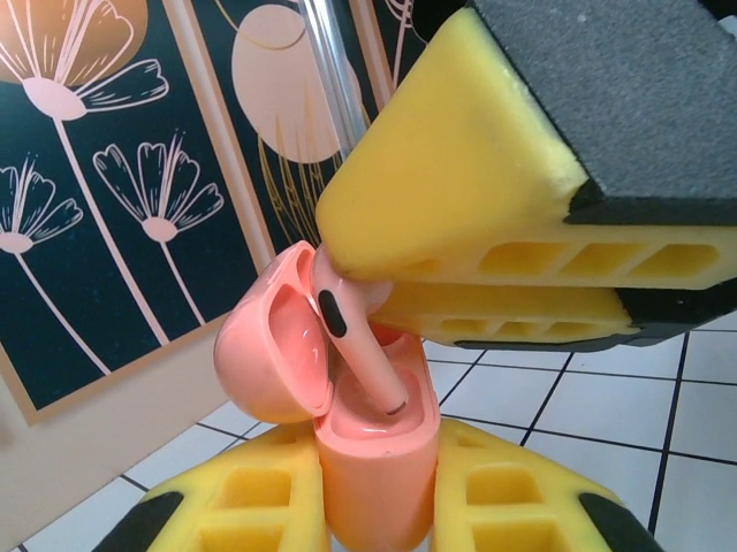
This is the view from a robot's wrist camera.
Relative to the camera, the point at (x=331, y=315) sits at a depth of 2.9 inches.
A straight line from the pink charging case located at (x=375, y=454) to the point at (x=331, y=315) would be 0.9 inches long.
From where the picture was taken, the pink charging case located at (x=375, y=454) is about 2.6 inches away.
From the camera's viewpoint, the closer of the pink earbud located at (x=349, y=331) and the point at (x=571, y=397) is the pink earbud located at (x=349, y=331).
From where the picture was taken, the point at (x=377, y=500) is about 2.7 inches away.
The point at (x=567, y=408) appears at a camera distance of 16.0 inches.
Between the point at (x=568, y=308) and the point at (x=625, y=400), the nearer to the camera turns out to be the point at (x=568, y=308).
